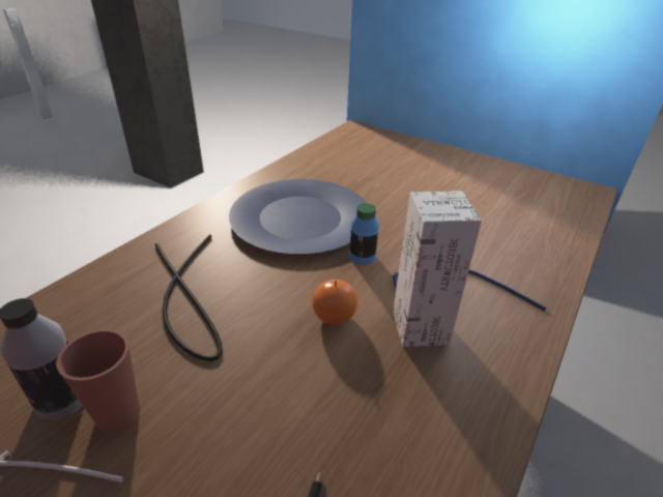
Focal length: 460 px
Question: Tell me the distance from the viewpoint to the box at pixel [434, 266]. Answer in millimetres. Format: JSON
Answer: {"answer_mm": 538}

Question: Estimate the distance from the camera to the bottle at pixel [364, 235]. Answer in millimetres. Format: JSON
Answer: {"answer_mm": 724}

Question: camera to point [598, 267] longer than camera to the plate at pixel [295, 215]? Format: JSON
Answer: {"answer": true}

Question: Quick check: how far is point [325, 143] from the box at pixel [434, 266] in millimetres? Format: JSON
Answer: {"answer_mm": 692}

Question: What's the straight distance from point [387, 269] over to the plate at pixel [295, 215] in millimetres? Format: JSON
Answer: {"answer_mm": 220}

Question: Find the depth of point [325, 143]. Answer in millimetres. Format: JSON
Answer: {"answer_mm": 1155}

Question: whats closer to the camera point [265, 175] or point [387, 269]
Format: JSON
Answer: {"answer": "point [387, 269]"}

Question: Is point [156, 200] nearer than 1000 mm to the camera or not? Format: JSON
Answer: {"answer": false}

